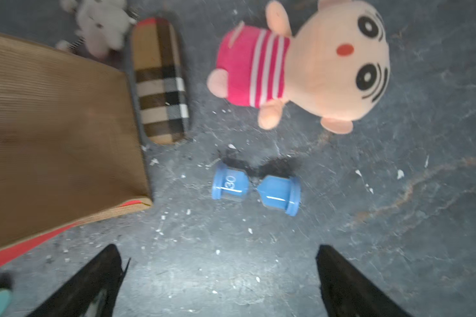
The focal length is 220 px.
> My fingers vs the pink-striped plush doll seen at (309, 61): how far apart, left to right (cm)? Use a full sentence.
The lateral offset of the pink-striped plush doll seen at (309, 61) from the gripper fingertips is 8.0 centimetres right.
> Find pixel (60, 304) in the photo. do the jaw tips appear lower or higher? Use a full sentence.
In the photo, the jaw tips appear higher than pixel (60, 304).
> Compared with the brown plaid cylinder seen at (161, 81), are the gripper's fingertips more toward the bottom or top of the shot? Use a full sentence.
The gripper's fingertips are nearer the bottom of the shot than the brown plaid cylinder seen at (161, 81).
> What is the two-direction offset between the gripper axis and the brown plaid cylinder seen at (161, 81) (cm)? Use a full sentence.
Relative to where the gripper currently aims, the brown plaid cylinder seen at (161, 81) lies 8.2 centimetres left and 1.7 centimetres up.
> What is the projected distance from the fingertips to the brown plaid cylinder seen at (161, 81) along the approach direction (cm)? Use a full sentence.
Along the tool axis, the brown plaid cylinder seen at (161, 81) sits beyond the tool tip by 20.9 centimetres.
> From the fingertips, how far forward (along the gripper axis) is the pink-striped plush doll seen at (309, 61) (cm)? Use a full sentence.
The fingertips would draw even with the pink-striped plush doll seen at (309, 61) after a forward move of 15.1 centimetres.
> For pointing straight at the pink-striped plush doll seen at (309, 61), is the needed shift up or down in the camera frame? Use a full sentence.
To face the pink-striped plush doll seen at (309, 61) head-on, the arm should shift in its camera frame up.
